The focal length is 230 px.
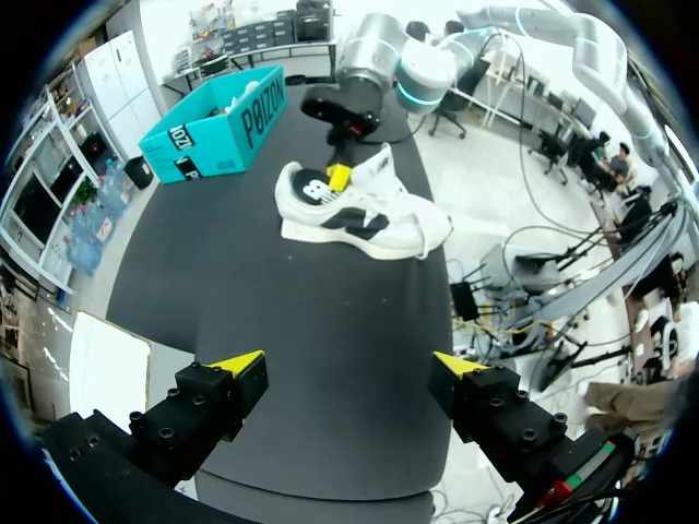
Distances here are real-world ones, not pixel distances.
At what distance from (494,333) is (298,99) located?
1264 millimetres

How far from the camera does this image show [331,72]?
2.21 metres

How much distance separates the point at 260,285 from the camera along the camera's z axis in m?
0.34

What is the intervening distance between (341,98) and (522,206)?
2.03 m

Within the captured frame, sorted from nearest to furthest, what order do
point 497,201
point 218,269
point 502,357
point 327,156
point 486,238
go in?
point 218,269 < point 327,156 < point 502,357 < point 486,238 < point 497,201

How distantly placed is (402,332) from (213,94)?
938mm

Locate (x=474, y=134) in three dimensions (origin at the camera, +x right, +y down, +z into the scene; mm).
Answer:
(1402, -1500, 2002)

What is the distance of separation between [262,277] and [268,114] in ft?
1.52

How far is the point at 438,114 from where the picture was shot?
1829mm

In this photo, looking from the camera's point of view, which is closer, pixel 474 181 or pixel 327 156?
pixel 327 156

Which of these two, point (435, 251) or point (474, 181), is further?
point (474, 181)

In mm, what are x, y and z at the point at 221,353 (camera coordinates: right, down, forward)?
(-192, 127, 289)

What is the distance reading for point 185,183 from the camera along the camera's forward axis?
17.45 inches

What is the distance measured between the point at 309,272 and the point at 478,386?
1.013 ft

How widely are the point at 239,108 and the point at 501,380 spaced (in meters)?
0.55

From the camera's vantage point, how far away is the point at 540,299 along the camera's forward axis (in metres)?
0.78

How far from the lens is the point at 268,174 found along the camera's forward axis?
451mm

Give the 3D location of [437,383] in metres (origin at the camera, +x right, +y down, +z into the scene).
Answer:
(0.047, 0.062, 0.107)

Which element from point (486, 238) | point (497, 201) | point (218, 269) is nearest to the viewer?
point (218, 269)

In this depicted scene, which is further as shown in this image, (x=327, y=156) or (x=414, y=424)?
(x=327, y=156)

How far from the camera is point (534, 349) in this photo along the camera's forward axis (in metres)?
0.76

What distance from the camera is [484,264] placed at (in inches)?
38.92

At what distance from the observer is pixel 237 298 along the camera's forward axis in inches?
12.94
